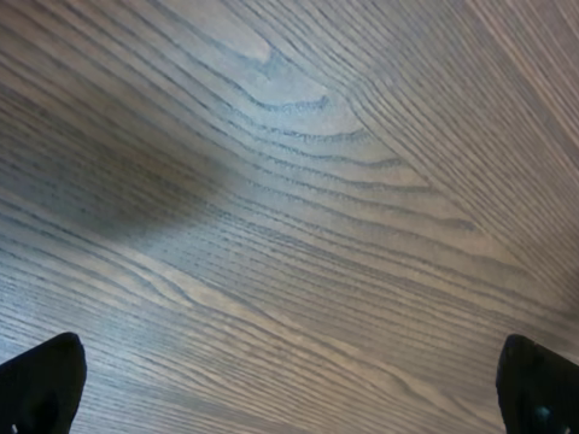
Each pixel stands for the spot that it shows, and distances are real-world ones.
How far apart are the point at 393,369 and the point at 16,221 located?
266mm

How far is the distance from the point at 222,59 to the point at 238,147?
0.043 meters

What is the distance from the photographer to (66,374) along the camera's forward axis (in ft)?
0.275

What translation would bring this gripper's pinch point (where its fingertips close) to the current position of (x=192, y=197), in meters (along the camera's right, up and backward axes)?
(-0.048, 0.044, -0.107)

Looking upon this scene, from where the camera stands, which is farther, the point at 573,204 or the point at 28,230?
the point at 573,204

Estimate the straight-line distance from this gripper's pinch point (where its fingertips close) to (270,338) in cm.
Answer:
16.0

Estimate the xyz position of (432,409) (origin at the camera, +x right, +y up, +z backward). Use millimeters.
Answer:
(123, -165, -334)

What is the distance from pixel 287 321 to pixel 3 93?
18.9 cm

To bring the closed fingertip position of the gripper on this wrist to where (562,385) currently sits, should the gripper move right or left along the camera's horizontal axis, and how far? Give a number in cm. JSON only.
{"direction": "right", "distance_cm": 5.2}

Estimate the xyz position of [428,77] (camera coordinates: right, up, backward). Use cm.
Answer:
(8.1, 8.1, -22.7)

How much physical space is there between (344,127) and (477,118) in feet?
0.310

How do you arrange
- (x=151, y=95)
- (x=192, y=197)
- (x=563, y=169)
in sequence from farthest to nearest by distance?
(x=563, y=169) → (x=192, y=197) → (x=151, y=95)

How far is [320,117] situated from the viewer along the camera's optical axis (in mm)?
212

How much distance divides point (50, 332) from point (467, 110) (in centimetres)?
27.0

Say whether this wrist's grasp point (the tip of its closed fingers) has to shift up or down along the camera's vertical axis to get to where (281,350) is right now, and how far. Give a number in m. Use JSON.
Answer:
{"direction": "down", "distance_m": 0.053}

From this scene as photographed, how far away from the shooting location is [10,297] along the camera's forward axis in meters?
0.187

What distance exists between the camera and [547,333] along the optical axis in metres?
0.357

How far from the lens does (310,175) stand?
221mm

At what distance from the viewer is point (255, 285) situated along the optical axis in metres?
0.232

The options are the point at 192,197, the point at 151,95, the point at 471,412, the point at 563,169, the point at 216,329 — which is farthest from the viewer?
the point at 471,412

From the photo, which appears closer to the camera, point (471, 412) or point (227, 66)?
point (227, 66)

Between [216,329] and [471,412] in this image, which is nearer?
[216,329]

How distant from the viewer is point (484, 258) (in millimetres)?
294

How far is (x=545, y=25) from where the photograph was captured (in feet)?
0.798

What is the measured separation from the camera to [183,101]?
0.609 feet

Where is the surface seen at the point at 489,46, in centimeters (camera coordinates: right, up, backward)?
(12.0, 10.2, -23.4)

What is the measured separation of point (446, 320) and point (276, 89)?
21.9cm
